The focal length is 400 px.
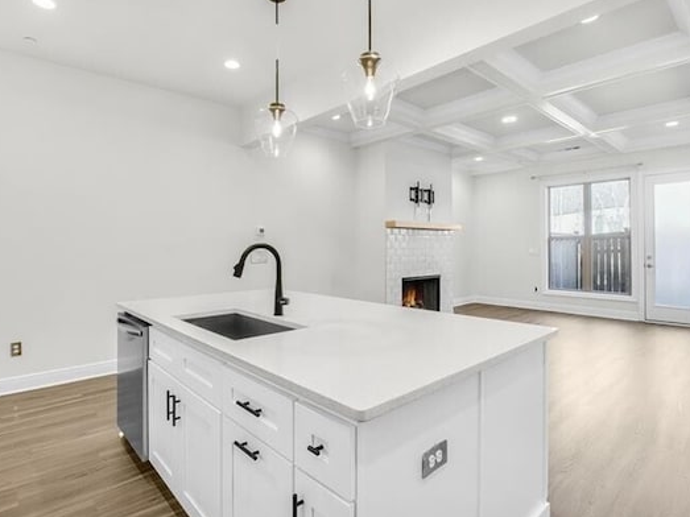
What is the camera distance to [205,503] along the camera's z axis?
1502 mm

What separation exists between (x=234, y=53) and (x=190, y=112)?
114 centimetres

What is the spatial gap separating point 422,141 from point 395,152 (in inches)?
26.5

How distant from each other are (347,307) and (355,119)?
1057 millimetres

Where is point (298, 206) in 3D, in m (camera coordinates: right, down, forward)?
(-0.59, -0.66, 5.08)

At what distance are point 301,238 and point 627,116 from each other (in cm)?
421

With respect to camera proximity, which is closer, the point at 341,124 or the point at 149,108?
the point at 149,108

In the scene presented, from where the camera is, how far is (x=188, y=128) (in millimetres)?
4147

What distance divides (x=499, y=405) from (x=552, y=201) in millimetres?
6931

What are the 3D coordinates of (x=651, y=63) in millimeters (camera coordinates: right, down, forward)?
(2398, -1524, 3207)

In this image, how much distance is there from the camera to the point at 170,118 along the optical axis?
4.03 meters

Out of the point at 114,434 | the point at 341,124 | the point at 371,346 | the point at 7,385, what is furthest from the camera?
the point at 341,124

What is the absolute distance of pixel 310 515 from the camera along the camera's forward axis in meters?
1.01

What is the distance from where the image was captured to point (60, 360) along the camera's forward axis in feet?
11.3

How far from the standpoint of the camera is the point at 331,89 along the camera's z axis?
11.4 ft

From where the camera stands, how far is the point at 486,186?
813 cm

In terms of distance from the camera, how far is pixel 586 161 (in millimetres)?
6732

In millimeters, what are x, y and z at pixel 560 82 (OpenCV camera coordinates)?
(1920, -1572, 3640)

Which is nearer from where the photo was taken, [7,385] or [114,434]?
[114,434]

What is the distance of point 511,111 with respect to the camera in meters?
4.78

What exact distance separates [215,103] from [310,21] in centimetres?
192

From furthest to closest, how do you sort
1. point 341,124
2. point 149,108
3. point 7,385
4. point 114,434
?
point 341,124 → point 149,108 → point 7,385 → point 114,434

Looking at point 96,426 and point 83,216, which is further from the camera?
point 83,216
